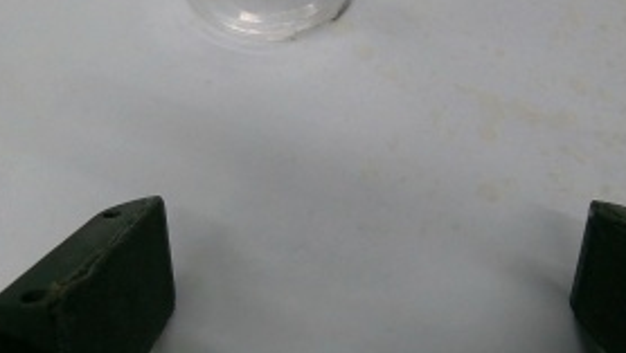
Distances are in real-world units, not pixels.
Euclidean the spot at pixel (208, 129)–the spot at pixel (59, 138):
4 cm
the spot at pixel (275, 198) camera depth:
11 cm
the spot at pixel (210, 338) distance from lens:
10 cm
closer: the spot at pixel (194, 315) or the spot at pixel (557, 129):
the spot at pixel (194, 315)
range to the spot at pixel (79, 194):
11 cm
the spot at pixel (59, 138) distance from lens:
12 cm
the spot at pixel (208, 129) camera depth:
12 cm
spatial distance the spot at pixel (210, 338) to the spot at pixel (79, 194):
5 cm
